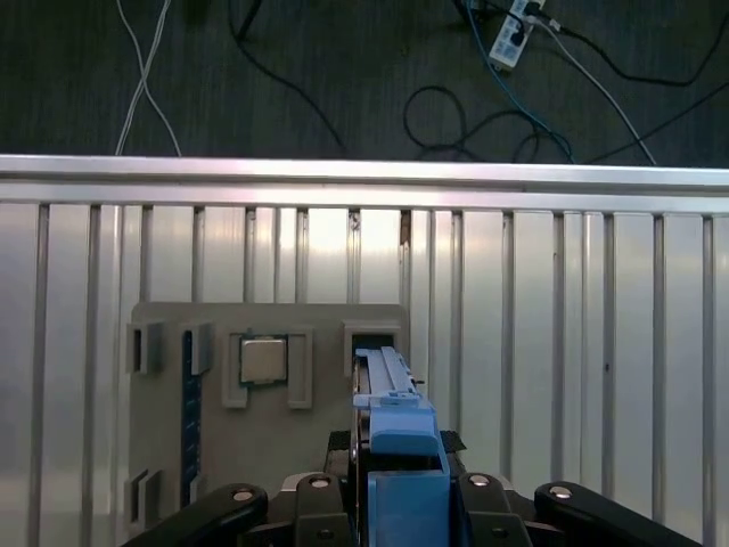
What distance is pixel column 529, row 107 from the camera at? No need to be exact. 47in
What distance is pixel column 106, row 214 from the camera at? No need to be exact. 14in
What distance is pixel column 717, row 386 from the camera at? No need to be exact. 14in
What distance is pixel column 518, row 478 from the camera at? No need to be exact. 14in
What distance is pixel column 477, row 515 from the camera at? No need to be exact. 4in
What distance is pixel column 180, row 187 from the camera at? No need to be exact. 14in
